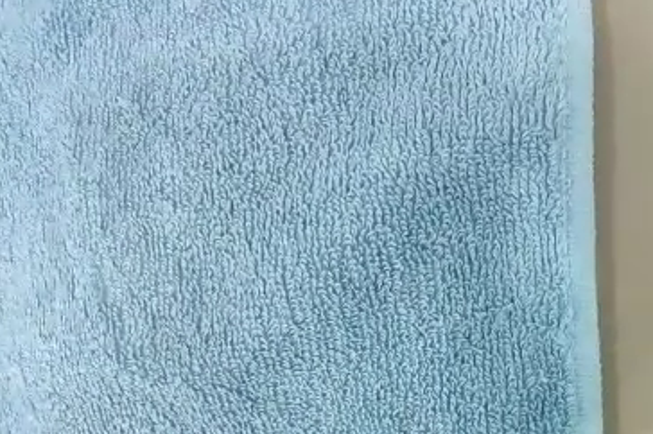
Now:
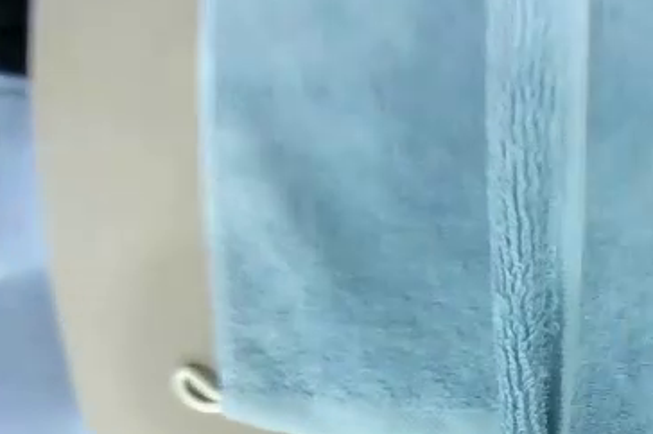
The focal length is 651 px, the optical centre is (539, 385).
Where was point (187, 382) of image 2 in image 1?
out of view
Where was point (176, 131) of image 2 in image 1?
out of view
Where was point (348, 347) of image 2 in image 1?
out of view
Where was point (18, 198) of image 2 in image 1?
out of view
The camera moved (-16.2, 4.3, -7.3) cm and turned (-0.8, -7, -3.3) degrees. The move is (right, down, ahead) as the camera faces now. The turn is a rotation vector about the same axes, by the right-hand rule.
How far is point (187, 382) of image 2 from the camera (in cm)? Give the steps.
In image 1: out of view, so can't triangulate
Depth ≈ 28.3 cm
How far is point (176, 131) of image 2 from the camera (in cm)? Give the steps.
In image 1: out of view, so can't triangulate
Depth ≈ 24.1 cm
